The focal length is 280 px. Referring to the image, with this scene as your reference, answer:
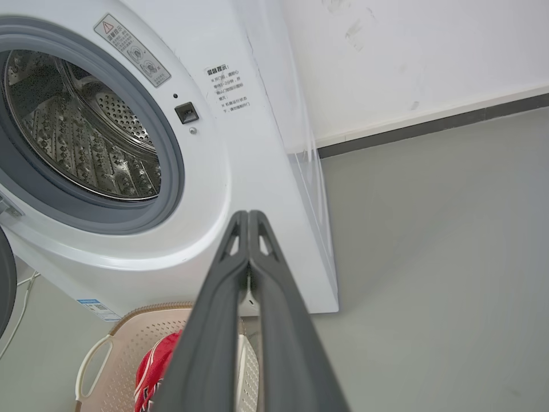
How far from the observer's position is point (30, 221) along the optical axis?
1.573 ft

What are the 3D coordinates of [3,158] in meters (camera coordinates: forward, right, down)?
(0.405, -0.443, -0.078)

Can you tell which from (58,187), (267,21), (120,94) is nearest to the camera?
(120,94)

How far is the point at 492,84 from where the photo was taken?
83.1 centimetres

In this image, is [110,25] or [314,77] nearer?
[110,25]

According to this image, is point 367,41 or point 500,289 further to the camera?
point 367,41

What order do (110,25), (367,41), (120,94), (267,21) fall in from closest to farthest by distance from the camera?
(110,25), (120,94), (267,21), (367,41)

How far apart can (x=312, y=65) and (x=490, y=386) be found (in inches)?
32.32

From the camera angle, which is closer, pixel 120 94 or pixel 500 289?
pixel 120 94

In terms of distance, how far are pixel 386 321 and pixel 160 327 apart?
0.458m

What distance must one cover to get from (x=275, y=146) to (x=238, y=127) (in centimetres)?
4.8

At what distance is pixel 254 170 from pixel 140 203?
0.962 feet

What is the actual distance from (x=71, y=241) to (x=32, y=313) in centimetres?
67.1

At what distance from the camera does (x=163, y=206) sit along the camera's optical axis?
1.382 feet

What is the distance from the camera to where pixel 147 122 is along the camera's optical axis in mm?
326

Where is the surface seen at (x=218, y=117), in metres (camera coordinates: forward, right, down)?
(0.301, -0.062, -0.097)

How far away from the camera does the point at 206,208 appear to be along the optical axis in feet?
1.393

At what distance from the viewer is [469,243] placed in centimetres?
62.7

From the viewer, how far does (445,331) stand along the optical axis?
519mm

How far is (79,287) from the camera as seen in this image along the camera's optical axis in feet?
1.952

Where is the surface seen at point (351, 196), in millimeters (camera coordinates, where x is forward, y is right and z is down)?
(845, 222, -29)

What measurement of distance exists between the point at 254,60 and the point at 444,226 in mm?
606

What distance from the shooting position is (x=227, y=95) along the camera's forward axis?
0.935 feet
